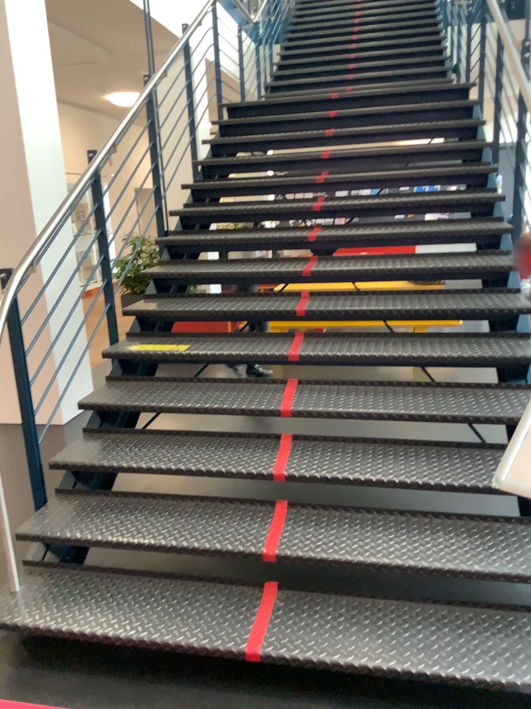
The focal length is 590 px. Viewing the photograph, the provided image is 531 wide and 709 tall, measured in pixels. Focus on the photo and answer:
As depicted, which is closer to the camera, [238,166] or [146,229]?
[146,229]

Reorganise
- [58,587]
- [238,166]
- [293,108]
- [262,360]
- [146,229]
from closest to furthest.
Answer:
[58,587]
[262,360]
[146,229]
[238,166]
[293,108]

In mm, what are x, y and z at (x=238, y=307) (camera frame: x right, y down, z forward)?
(-149, -221, 3301)

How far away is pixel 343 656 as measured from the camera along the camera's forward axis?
1.95 m

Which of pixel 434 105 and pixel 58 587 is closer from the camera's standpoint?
pixel 58 587

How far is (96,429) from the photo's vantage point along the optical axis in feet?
9.47

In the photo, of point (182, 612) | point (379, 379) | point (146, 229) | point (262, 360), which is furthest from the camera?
point (146, 229)

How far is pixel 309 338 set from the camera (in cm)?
306

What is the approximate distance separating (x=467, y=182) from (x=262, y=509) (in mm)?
2625

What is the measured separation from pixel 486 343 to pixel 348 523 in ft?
3.89

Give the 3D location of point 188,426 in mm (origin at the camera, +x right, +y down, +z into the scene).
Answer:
(-360, 376, 2768)

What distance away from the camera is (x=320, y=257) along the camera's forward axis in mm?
3430

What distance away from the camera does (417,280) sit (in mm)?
3184

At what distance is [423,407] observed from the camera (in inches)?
99.6

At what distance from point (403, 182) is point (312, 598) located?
9.40 feet

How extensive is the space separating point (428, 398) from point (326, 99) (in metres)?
3.19

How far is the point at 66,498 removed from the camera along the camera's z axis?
8.36 feet

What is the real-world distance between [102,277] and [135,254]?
0.39m

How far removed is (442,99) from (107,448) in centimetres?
364

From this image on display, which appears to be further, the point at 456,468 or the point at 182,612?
the point at 456,468

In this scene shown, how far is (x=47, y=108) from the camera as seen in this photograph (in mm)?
4137

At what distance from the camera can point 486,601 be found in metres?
2.16

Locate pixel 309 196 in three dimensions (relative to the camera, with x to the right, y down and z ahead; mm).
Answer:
(310, -1022, 4000)
